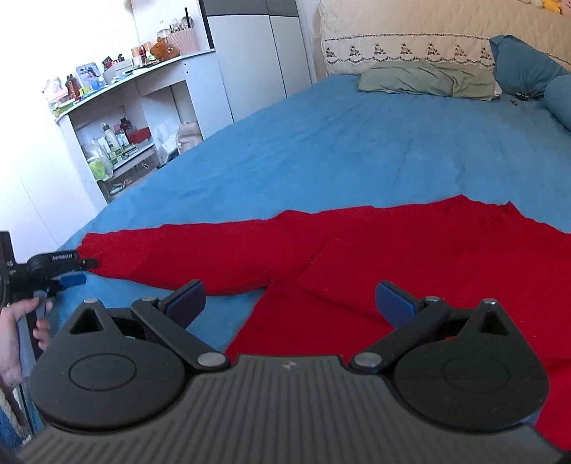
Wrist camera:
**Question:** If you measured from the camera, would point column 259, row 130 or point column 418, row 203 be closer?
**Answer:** Point column 418, row 203.

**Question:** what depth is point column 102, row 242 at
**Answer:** About 16.3 inches.

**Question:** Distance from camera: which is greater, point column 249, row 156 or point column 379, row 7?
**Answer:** Point column 379, row 7.

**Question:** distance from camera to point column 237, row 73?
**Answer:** About 38.2 inches.

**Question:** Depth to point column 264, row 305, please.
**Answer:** About 10.1 inches.

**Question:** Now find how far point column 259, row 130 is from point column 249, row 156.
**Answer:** About 7.9 inches.

